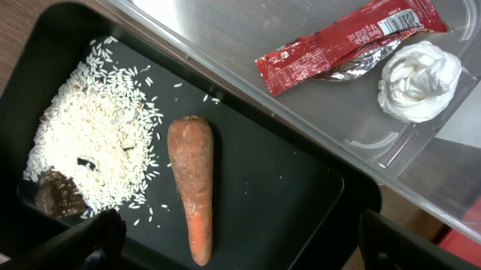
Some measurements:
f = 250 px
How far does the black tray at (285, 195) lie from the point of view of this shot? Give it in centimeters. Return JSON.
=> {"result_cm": 21.5}
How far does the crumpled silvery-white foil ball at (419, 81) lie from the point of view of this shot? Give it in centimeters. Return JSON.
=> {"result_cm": 15.9}
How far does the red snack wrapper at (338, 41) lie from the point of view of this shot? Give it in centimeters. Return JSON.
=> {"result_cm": 17.5}
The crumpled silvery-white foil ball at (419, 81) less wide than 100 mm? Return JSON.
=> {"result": true}
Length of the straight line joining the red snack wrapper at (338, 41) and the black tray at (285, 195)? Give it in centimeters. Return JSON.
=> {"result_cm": 13.1}
